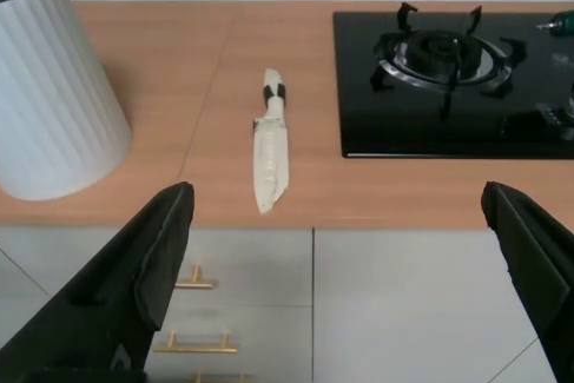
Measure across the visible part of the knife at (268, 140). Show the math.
True span ≈ 4.2 cm
Opposite edges: (254, 141), (287, 140)
Span in pixels = √((287 - 254)² + (141 - 140)²) = 33 px
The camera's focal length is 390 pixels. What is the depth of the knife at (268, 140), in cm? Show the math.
Distance = focal length × true span / span in pixels = 390 × 4.2 / 33 = 49.6 cm
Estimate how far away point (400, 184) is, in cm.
46.0
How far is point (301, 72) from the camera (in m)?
0.613
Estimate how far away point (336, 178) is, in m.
0.466
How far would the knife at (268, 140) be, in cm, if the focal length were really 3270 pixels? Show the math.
Distance = focal length × true span / span in pixels = 3270 × 4.2 / 33 = 416.2 cm
